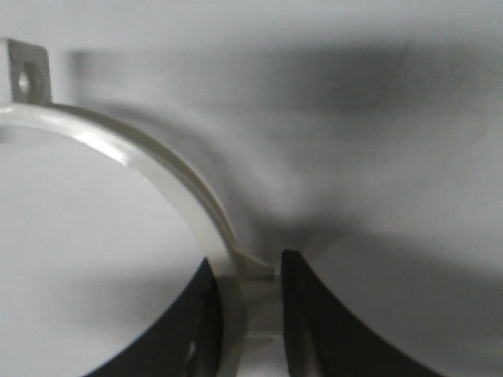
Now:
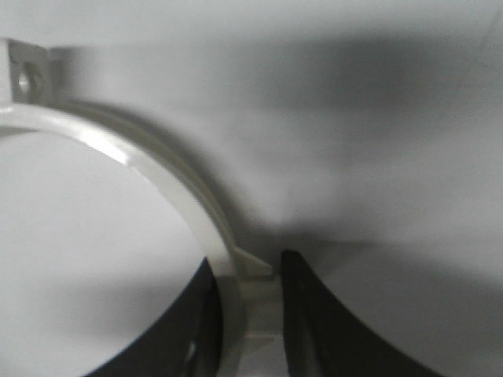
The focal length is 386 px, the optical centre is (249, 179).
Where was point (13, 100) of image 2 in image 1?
moved
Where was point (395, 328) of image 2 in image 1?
hidden
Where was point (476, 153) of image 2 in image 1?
[393, 169]
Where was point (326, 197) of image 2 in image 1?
[259, 207]
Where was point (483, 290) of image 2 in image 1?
[403, 293]
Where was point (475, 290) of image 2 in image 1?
[396, 293]
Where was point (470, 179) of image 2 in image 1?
[388, 192]
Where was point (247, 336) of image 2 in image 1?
on the gripper
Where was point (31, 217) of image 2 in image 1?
out of view
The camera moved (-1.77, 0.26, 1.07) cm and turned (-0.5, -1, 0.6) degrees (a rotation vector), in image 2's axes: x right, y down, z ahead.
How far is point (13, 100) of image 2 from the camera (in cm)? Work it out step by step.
Same point in image 1: it moved, so can't triangulate
Estimated depth ≈ 9.4 cm
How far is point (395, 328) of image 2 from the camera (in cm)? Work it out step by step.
Same point in image 1: hidden, so can't triangulate
Estimated depth ≈ 12.5 cm
